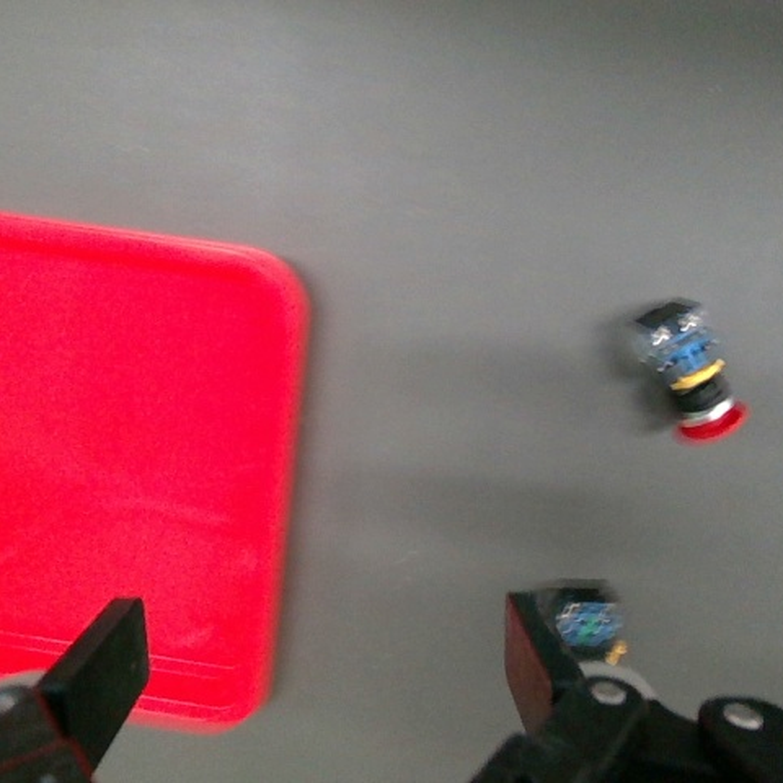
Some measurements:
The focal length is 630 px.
How far from the tips of my gripper is the red tray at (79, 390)?
12.1 inches
